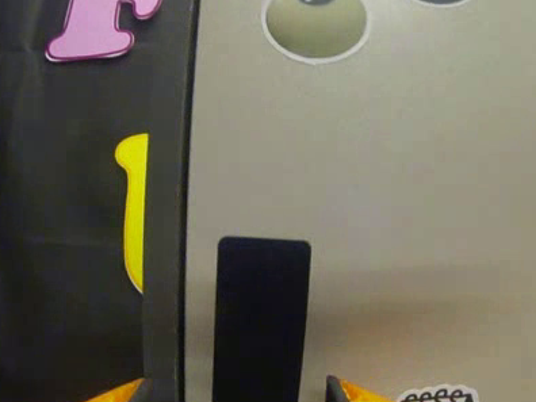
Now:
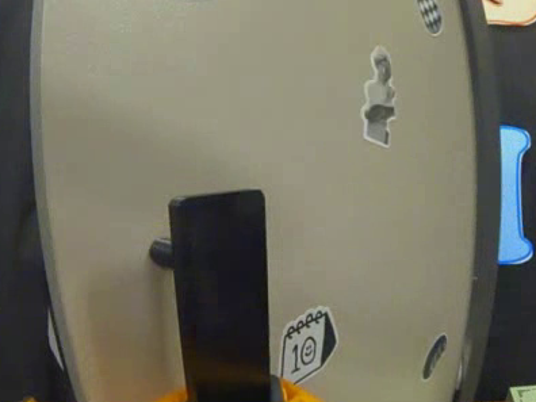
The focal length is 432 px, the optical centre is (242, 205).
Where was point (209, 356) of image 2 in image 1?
moved
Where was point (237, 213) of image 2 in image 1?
moved
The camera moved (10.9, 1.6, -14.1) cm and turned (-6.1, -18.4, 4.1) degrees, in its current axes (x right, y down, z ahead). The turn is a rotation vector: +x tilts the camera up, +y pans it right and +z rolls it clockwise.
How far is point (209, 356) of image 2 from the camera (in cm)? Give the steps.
Same point in image 1: it moved, so can't triangulate
Depth by eye ≈ 12.1 cm
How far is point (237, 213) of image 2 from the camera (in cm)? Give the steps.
Same point in image 1: it moved, so can't triangulate
Depth by eye ≈ 12.7 cm
